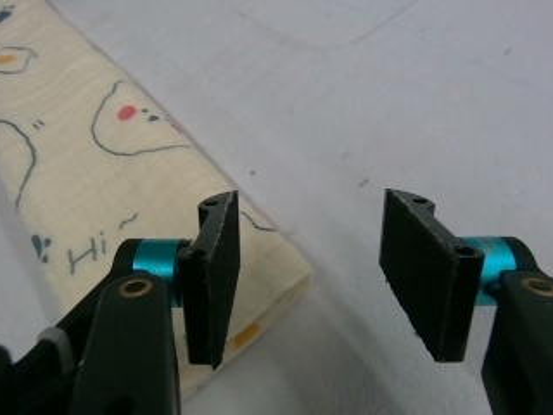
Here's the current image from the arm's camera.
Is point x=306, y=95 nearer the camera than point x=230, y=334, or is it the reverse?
Point x=230, y=334

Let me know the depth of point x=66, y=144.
About 162 millimeters

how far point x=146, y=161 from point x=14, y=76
About 114 millimeters

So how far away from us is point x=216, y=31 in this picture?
About 205 millimeters

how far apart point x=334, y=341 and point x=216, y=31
About 172 millimeters

